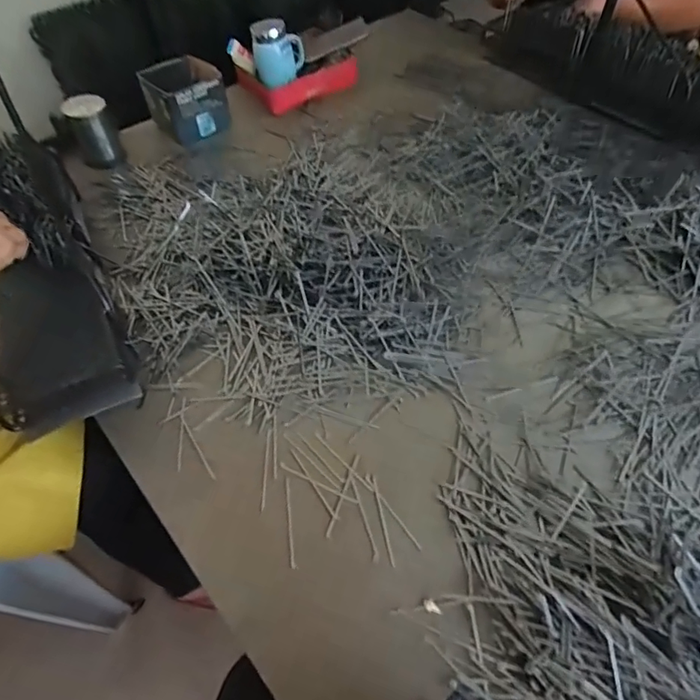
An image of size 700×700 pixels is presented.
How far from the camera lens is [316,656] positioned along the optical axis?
0.503m

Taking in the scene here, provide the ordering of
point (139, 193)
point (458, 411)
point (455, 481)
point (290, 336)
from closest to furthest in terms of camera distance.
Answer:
point (455, 481) → point (458, 411) → point (290, 336) → point (139, 193)

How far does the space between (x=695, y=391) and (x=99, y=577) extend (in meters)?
1.041

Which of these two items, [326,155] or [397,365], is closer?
[397,365]

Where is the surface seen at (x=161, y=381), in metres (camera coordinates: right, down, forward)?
(-0.268, 0.045, 0.689)

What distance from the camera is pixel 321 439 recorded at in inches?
25.03

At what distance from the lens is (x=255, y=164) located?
3.478 ft

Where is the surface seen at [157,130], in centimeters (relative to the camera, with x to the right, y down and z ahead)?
(-43.5, -49.5, 109.7)

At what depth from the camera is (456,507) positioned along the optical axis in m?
0.572

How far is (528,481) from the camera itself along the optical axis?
1.930 ft

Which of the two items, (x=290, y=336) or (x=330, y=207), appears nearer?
(x=290, y=336)

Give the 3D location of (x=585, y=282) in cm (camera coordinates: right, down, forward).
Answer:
(38.1, -10.9, 78.2)

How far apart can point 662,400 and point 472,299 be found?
0.295m

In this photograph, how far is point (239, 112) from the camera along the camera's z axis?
4.048ft

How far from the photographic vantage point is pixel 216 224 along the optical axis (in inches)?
32.07

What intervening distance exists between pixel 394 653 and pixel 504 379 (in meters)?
0.369

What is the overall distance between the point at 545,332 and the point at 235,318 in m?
0.476

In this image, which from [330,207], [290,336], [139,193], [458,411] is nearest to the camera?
[458,411]

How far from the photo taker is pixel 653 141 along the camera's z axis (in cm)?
100.2

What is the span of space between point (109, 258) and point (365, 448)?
56.2cm

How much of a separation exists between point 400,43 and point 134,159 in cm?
72.0

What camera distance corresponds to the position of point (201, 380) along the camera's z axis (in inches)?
27.24
